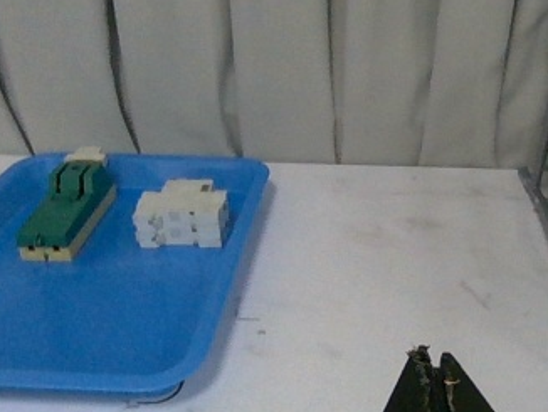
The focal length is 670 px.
(1) To swap the white terminal block @ <180, 214> and the green-and-cream block @ <69, 211>, which way should someone at the camera slide the green-and-cream block @ <69, 211>, left or right?
A) left
B) right
Solution: B)
(2) Facing the camera, which way do I nudge the green-and-cream block @ <69, 211> so it gets nearer the white terminal block @ <180, 214>, my left or right?
A) right
B) left
Solution: B)
